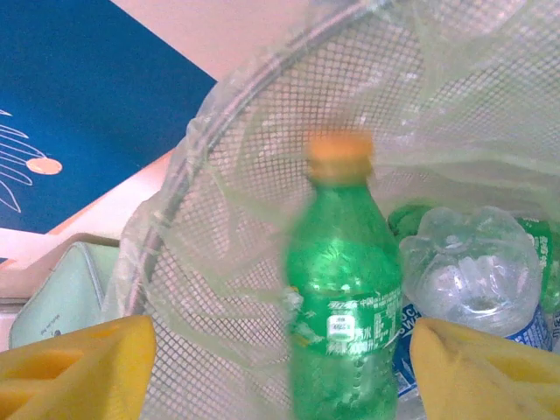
Need to know the nearer one: pixel x=85, y=41 or pixel x=480, y=285.
=> pixel x=480, y=285
How far into the scene is pixel x=109, y=261, counting from the camera? Round it.
=> roughly 0.56 m
At which pixel can you see a green bottle, and how far away, in m? If something is missing from the image, reply "none".
=> x=343, y=298, 0.14 m
